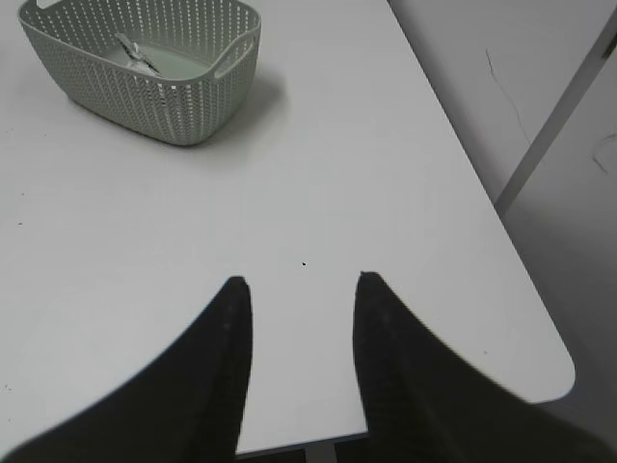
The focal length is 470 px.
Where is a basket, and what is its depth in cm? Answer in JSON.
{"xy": [155, 92], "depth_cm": 40.1}
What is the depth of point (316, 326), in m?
0.362
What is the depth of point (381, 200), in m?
0.445
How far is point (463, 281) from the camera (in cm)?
39.8
